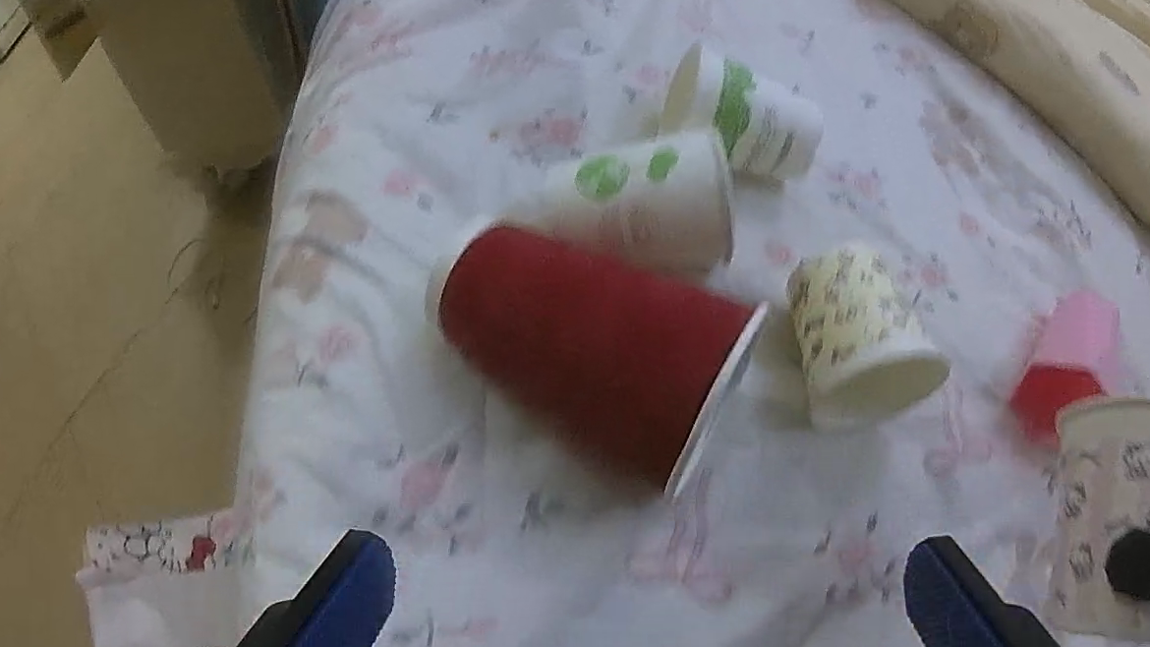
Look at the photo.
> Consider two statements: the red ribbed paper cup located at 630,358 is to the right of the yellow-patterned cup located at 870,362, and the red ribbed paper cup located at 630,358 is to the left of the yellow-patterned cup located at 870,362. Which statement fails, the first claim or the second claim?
the first claim
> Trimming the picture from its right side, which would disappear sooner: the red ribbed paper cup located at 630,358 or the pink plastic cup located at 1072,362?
the pink plastic cup
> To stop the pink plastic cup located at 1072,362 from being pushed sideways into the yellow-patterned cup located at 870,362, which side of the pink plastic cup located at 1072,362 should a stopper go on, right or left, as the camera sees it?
left
